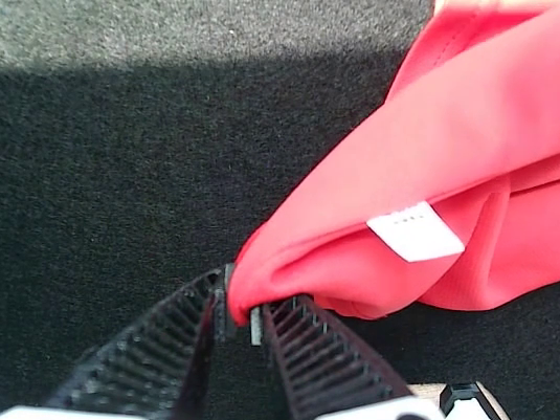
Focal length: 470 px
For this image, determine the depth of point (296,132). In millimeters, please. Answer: 181 millimeters.
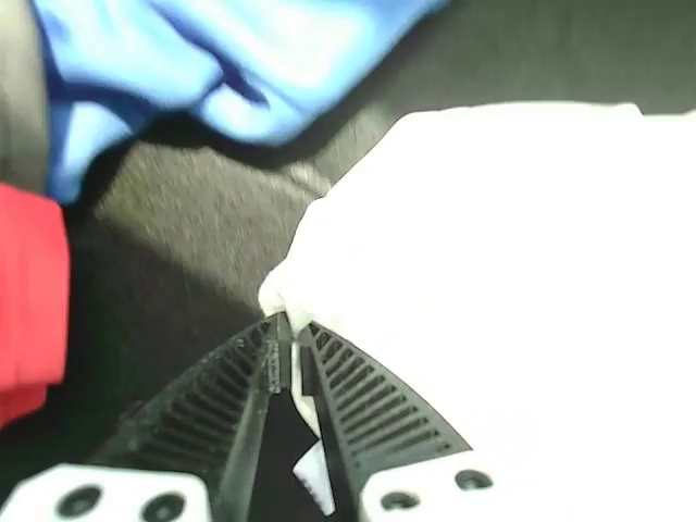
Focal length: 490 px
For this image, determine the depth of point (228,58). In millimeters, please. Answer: 158 millimeters.
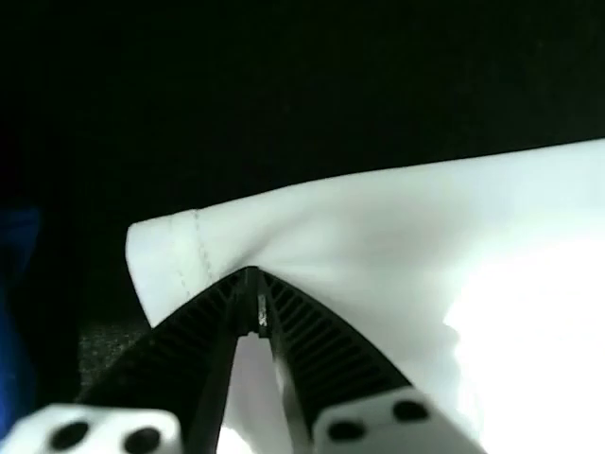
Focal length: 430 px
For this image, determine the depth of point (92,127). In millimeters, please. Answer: 133 millimeters.
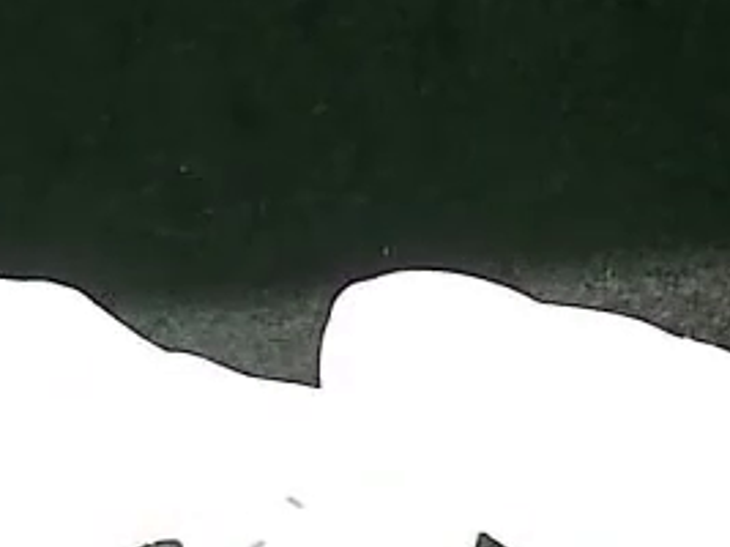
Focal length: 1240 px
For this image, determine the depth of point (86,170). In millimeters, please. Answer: 230 millimeters.
